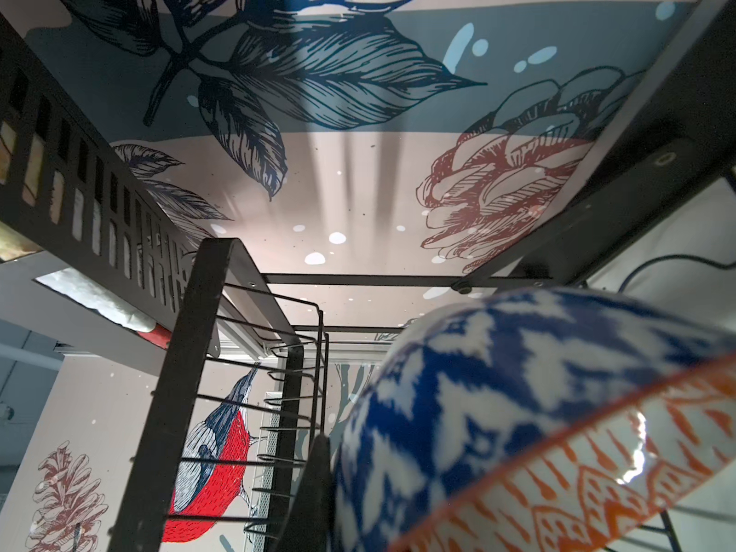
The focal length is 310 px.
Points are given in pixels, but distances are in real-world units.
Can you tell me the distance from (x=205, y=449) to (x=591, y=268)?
0.77 meters

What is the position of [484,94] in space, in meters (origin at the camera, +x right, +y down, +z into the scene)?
(0.086, -0.128, 0.241)

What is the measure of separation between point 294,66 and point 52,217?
0.18 meters

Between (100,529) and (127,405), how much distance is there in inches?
8.69

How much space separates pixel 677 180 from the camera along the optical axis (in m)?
0.14

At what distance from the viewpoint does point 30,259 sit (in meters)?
0.13

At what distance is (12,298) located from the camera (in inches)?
5.81

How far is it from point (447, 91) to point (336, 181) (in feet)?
0.42

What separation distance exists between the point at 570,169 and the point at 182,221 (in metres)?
0.42

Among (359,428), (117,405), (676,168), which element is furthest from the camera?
(117,405)

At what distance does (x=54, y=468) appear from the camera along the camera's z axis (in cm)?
63.0

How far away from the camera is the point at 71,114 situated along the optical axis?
0.599ft

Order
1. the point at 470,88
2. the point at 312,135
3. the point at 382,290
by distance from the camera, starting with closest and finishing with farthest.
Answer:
the point at 470,88 < the point at 312,135 < the point at 382,290

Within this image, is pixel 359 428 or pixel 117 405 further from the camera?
pixel 117 405

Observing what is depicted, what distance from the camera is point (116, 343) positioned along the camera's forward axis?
21.8 centimetres

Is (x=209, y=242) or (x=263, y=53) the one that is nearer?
(x=209, y=242)

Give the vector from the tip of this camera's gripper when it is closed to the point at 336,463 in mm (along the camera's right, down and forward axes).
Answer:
(2, -7, -19)

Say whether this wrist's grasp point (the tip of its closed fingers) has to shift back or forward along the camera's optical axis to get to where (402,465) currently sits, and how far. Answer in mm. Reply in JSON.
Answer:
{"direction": "back", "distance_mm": 37}

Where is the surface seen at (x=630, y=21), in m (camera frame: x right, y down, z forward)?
(0.156, -0.143, 0.199)

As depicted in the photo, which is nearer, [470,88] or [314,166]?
[470,88]

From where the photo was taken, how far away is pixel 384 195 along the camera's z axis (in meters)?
0.34

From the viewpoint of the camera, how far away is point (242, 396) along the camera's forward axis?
0.71 meters

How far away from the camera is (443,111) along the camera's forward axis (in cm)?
25.2

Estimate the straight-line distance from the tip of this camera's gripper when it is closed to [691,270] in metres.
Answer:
0.17

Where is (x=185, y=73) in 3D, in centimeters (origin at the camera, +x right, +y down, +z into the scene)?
(-14.1, -14.6, 22.4)

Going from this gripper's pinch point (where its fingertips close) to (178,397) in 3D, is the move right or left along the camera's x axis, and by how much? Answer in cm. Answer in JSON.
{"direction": "left", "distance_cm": 6.7}

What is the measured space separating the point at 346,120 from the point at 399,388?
24.3 centimetres
